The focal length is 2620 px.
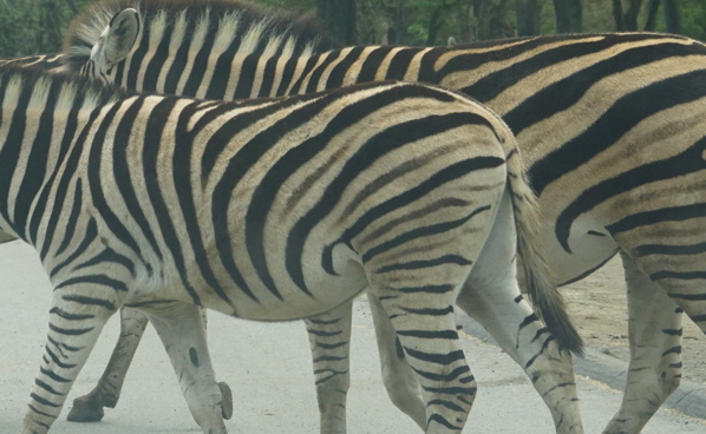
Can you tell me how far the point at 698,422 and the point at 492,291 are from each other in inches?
155

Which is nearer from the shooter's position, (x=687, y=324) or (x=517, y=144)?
(x=517, y=144)

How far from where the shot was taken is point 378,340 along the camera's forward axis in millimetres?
11751

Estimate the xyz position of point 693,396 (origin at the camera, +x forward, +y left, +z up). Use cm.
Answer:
(1417, -183, -97)

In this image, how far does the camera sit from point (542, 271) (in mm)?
9793

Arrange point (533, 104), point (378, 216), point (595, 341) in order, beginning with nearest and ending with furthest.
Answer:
point (378, 216), point (533, 104), point (595, 341)

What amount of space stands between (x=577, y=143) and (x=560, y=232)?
1.28 ft

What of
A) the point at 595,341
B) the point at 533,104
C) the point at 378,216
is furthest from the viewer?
the point at 595,341

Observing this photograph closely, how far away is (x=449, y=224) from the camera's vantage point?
30.4 feet

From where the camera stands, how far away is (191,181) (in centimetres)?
1004

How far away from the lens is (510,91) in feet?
36.7

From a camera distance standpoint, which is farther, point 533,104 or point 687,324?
point 687,324

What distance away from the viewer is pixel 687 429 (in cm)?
1336

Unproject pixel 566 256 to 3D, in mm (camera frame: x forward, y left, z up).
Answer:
(10995, -889, -165)

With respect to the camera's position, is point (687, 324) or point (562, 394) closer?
point (562, 394)

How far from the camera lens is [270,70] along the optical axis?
13.2 meters

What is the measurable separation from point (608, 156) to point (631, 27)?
1849 inches

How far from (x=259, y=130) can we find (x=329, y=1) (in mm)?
40010

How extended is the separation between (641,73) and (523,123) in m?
0.59

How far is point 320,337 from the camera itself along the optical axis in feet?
36.5

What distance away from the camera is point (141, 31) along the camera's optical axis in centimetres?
1442

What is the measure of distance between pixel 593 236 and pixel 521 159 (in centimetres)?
106

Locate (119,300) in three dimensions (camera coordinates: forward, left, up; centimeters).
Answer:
(1002, 89, -32)
